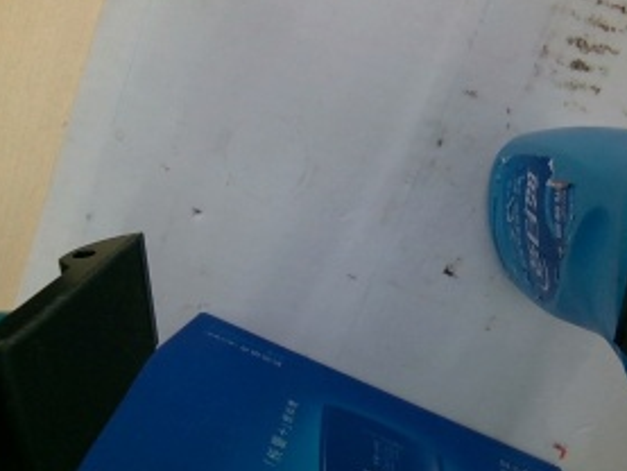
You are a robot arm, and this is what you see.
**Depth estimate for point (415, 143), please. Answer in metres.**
0.279 metres

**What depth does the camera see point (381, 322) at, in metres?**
0.298 metres

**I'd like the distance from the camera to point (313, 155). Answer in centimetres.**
28.8 centimetres

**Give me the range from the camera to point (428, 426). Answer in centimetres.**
28.0 centimetres

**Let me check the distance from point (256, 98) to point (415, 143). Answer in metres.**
0.095 metres

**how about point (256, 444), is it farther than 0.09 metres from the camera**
yes

